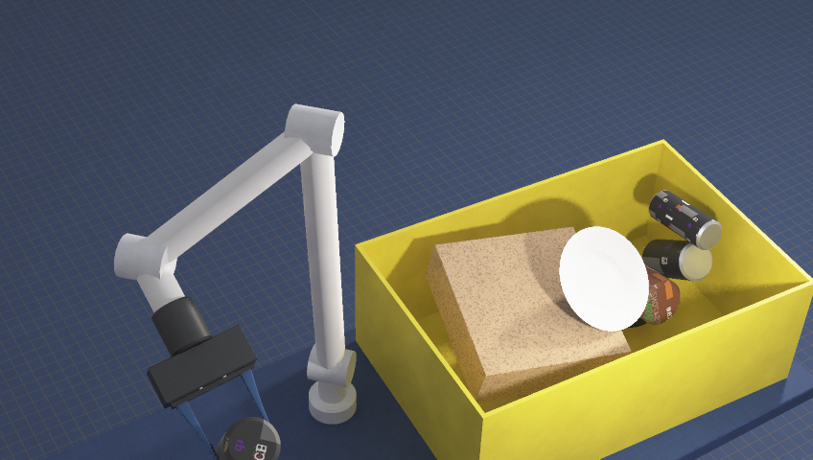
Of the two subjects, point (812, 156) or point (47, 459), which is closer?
point (47, 459)

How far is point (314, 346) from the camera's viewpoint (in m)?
2.13

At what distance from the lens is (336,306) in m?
2.01

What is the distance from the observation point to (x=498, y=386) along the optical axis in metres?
2.07

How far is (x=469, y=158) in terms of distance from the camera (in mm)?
3854

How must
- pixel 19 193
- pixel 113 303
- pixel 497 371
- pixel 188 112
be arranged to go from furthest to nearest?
pixel 188 112
pixel 19 193
pixel 113 303
pixel 497 371

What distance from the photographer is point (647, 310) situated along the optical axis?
221.9cm

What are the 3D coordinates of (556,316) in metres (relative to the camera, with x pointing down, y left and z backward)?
(0.135, -0.233, -2.128)

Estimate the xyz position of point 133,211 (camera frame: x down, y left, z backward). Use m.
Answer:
(-0.050, 0.728, -3.659)

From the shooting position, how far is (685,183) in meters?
2.35

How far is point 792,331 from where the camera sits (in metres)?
2.18

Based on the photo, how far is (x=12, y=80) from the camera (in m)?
4.09

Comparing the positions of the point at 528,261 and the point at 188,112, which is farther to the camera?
the point at 188,112

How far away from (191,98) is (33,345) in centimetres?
103.4

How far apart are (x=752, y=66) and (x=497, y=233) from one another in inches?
85.49

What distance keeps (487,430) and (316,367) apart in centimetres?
31.8

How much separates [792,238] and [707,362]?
1.63 metres
